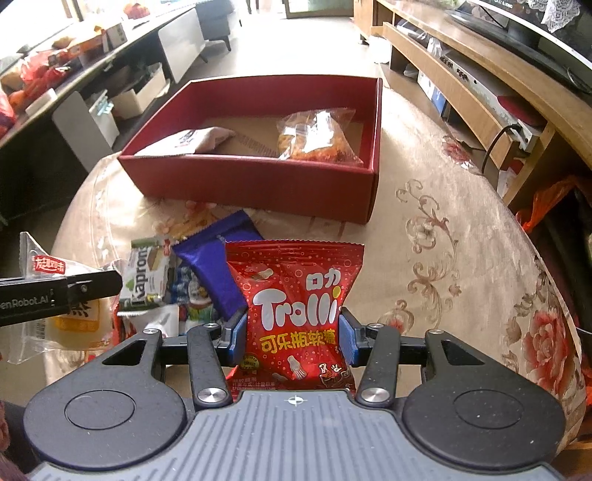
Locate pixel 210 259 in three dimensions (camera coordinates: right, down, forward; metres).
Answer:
(-0.071, 0.008, 0.222)

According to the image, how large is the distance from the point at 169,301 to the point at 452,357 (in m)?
0.222

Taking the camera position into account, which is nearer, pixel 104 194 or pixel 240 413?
pixel 240 413

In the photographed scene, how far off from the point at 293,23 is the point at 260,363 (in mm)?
2490

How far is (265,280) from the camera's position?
0.421ft

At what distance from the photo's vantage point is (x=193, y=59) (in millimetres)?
1085

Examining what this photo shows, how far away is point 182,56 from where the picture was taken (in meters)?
0.946

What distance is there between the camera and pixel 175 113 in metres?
0.329

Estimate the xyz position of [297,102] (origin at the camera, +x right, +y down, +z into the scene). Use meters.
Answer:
(0.002, -0.199, 0.337)

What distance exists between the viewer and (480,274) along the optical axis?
0.219 metres

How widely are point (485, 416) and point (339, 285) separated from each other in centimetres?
9.5

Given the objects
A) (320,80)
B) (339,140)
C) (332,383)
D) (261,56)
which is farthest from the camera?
(261,56)

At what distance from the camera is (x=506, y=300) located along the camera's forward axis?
7.97 inches

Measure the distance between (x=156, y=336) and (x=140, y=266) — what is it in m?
0.193

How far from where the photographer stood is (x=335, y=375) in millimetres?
116

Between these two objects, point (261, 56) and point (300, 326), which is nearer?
point (300, 326)

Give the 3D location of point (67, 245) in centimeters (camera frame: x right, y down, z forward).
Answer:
(-32.2, -0.7, 29.4)

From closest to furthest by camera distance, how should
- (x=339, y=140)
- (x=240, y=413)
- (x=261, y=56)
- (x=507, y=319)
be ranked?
(x=240, y=413) < (x=507, y=319) < (x=339, y=140) < (x=261, y=56)

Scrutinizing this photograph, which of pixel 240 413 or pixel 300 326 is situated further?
pixel 300 326

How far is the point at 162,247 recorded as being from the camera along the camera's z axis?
25.2 centimetres

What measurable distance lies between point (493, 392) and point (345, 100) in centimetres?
35.0

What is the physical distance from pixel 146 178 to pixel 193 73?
1.342m

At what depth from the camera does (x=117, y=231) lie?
29.2 centimetres
